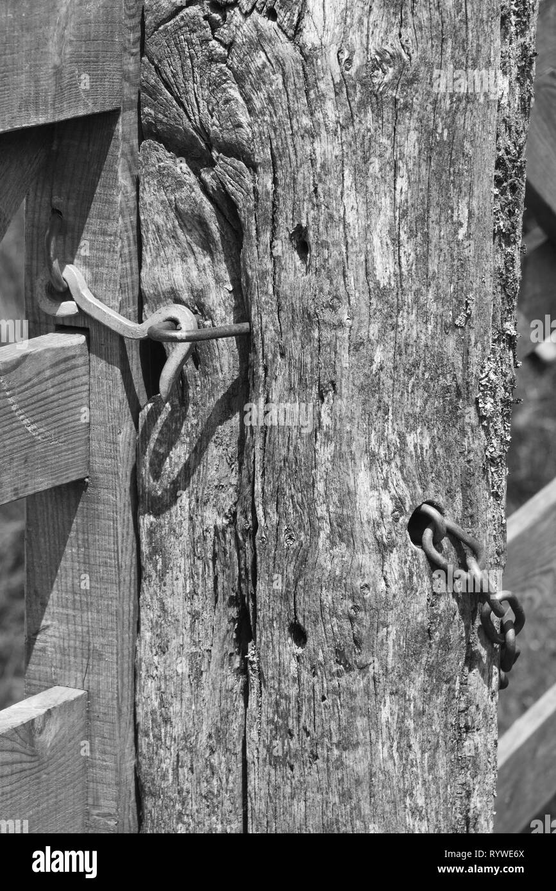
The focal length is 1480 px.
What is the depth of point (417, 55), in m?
0.954
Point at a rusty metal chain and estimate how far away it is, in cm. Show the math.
Position in the image: (477, 586)
Endpoints: (427, 504), (517, 656)
Apparent size = sqrt((517 - 427)^2 + (656 - 504)^2) = 177 px
Physical size: about 12.1 cm
Depth = focal length * physical size / apparent size = 1480 * 12.1 / 177 = 101.2 cm
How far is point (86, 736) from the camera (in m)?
1.058
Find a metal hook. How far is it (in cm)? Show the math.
Position in the image: (135, 326)
Endpoints: (62, 273), (187, 358)
Apparent size = sqrt((187 - 62)^2 + (358 - 273)^2) = 151 px
Physical size: about 10.2 cm
Depth = focal length * physical size / apparent size = 1480 * 10.2 / 151 = 100.0 cm
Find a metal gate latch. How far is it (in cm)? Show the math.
Position in the image: (152, 327)
Endpoints: (49, 274), (249, 333)
Apparent size = sqrt((249 - 49)^2 + (333 - 274)^2) = 209 px
Physical size: about 14.0 cm
Depth = focal length * physical size / apparent size = 1480 * 14.0 / 209 = 99.1 cm
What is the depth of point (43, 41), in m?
0.929
